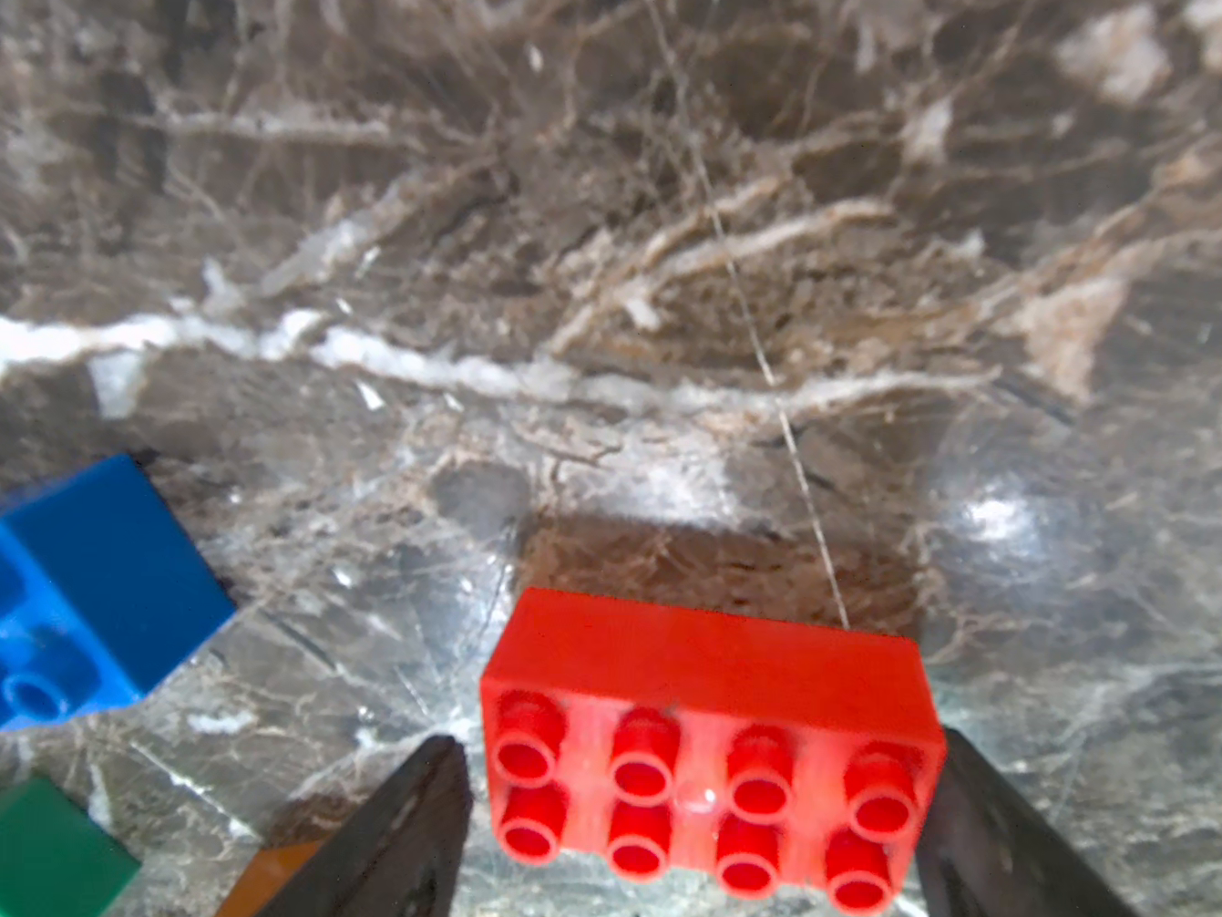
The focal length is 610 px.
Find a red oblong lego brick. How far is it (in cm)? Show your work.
Position in the image: (800, 716)
Endpoints: (484, 712), (934, 785)
Apparent size = sqrt((934 - 484)^2 + (785 - 712)^2) = 456 px
Real size: about 6.2 cm
Distance = focal length * real size / apparent size = 610 * 6.2 / 456 = 8.3 cm
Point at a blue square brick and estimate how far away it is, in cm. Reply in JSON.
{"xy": [53, 602], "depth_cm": 8.8}
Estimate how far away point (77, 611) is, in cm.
8.9
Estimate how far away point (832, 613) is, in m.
0.10
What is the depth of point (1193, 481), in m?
0.08
